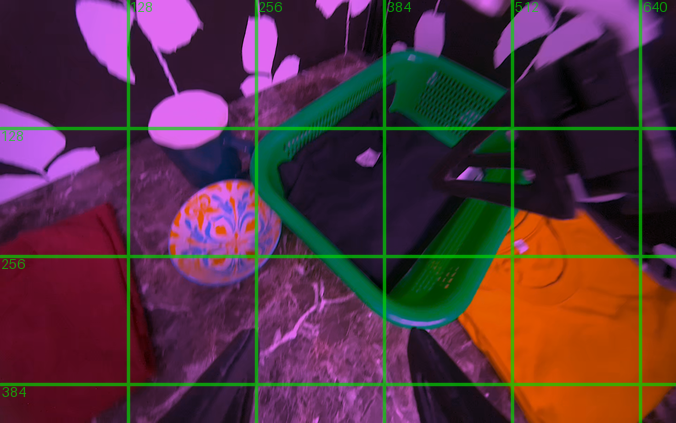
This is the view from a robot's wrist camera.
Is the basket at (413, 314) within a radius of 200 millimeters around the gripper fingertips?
yes
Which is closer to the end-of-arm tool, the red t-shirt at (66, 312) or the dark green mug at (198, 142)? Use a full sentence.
Between the red t-shirt at (66, 312) and the dark green mug at (198, 142), my fingertips are closest to the dark green mug.
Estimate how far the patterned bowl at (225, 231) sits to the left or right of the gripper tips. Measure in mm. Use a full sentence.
To be in line with the patterned bowl at (225, 231), the fingertips should slide 139 millimeters to the left.
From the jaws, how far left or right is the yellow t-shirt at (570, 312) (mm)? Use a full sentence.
Measured left/right from the fingertips, the yellow t-shirt at (570, 312) sits 297 millimeters to the right.
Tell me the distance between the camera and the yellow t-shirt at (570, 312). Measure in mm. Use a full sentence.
From where the picture was taken, the yellow t-shirt at (570, 312) is about 294 millimeters away.
